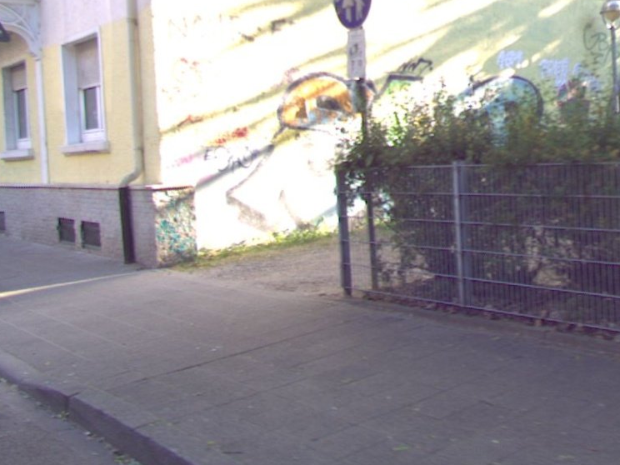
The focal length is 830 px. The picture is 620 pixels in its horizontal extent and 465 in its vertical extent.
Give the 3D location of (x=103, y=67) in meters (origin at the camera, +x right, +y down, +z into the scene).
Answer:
(-2.68, -2.16, 11.72)

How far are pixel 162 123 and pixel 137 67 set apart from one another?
87cm

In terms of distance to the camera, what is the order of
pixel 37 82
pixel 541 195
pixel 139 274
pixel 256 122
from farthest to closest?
pixel 37 82 > pixel 256 122 > pixel 139 274 > pixel 541 195

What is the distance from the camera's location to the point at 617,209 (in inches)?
190

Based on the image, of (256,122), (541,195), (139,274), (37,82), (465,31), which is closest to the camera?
(541,195)

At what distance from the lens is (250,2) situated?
10.9 metres

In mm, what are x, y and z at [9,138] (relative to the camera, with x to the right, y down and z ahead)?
(-5276, -1681, 16247)

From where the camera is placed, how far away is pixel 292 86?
37.4 feet

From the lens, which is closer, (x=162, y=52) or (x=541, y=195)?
(x=541, y=195)

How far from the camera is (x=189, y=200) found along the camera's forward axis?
10.5m

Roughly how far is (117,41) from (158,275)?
325 centimetres

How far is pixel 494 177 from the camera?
21.4ft

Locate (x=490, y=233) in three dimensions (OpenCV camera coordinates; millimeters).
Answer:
(1441, 20, 6541)

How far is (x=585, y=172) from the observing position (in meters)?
5.53

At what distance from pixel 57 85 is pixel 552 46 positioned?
8.04 meters

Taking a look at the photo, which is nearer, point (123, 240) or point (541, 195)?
point (541, 195)

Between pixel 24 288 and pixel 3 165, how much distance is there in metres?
7.06

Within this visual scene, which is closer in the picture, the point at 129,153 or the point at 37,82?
the point at 129,153

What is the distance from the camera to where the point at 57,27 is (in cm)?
1312

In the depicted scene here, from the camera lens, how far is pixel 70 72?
1320 cm

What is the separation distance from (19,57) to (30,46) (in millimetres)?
885

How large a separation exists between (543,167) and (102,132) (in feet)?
28.0

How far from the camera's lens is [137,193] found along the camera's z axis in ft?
34.7
